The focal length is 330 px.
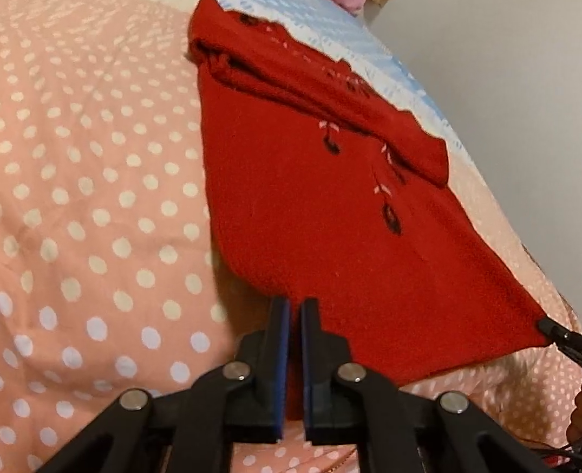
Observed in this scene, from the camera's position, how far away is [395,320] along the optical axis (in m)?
0.216

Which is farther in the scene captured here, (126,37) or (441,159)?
(441,159)

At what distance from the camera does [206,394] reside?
7.0 cm

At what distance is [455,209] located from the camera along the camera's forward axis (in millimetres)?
397

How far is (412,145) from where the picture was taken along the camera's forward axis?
1.323 feet

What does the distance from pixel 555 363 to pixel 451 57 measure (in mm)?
1928

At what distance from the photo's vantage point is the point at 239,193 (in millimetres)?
203

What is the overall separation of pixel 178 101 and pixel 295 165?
104mm

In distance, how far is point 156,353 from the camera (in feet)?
0.434

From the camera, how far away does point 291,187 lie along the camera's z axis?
0.762ft

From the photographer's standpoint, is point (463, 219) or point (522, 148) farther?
point (522, 148)

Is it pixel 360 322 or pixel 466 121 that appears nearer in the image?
pixel 360 322

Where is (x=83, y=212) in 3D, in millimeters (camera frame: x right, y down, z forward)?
(-103, -11, 141)

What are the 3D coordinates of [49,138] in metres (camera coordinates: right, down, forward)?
(-0.139, -0.054, 0.147)

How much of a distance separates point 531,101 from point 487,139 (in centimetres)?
34.0

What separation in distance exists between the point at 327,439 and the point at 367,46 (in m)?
1.037

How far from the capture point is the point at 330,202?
0.248 metres

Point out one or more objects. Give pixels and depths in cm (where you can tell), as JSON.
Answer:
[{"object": "white wall", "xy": [574, 96]}, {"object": "bed cover", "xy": [6, 177]}, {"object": "red knitted sweater", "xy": [325, 199], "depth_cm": 24.7}]
